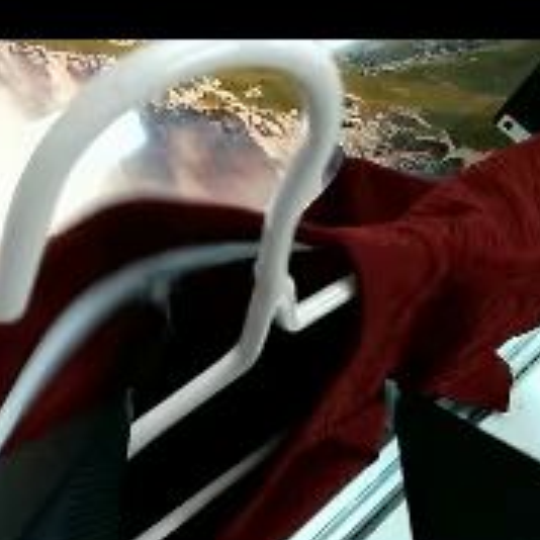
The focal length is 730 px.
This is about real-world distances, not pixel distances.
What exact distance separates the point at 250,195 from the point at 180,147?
0.254 ft

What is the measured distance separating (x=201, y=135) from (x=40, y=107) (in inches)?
5.68

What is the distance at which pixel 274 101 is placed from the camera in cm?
72.1

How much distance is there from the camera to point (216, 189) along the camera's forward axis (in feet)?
2.194

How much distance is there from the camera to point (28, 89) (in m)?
0.623

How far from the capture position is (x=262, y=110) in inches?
28.06

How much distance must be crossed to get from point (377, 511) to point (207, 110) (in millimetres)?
393

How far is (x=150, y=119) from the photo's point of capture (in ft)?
2.186

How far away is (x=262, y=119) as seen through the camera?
2.328 ft

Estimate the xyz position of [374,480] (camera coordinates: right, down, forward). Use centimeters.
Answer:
(9.0, 18.1, 62.1)

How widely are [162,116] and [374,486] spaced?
38.0 centimetres

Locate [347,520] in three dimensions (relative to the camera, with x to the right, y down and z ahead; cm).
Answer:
(6.5, 20.9, 60.1)

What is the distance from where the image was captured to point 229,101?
70.2cm

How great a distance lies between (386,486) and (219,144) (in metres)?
0.343

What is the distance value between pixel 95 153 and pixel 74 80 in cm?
6.8

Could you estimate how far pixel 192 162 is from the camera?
66.8cm

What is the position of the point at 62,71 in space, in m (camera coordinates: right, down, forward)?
(-0.181, -0.174, 0.639)

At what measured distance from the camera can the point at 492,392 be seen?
2.296 ft
